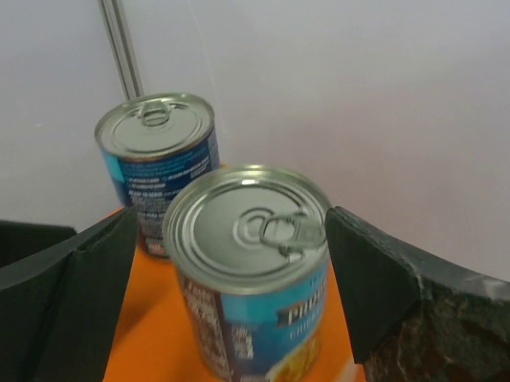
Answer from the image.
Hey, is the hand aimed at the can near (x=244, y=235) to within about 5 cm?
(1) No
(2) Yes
(2) Yes
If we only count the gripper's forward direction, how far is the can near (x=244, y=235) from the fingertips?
1.0 cm
